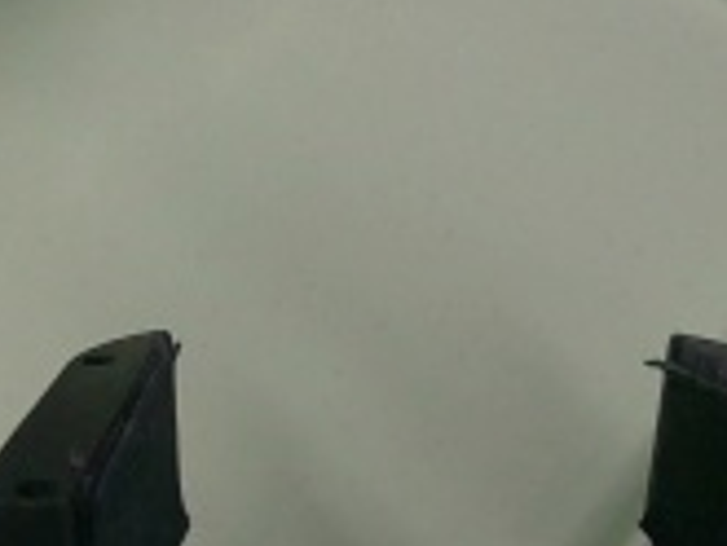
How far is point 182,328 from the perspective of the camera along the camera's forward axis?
0.162 meters

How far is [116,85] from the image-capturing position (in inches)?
7.37

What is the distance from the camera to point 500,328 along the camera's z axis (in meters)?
0.165

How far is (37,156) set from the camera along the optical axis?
0.584 ft

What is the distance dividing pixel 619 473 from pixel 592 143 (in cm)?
6.6

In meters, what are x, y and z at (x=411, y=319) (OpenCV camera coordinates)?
(0.008, 0.008, 0.165)

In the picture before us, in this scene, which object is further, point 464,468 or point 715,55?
point 715,55

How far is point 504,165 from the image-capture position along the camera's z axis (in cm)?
18.2

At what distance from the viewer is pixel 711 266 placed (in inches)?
6.81

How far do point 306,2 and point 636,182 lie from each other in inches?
2.97

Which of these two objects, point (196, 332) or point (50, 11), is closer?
point (196, 332)

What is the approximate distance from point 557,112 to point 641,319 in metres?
0.046

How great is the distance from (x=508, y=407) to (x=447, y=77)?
70 mm

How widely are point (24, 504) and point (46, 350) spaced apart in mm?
95

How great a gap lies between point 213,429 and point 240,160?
53mm

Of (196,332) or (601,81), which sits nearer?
(196,332)

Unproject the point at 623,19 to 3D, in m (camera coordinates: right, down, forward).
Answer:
(0.053, -0.051, 0.202)

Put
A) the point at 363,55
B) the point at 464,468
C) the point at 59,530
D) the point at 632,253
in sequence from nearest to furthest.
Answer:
1. the point at 59,530
2. the point at 464,468
3. the point at 632,253
4. the point at 363,55

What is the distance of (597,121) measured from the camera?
0.619 feet

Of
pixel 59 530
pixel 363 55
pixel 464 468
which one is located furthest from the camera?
pixel 363 55

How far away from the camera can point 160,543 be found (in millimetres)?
91

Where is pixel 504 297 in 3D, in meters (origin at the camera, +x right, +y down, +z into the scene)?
(0.024, 0.004, 0.168)

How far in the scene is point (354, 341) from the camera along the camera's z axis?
0.533ft
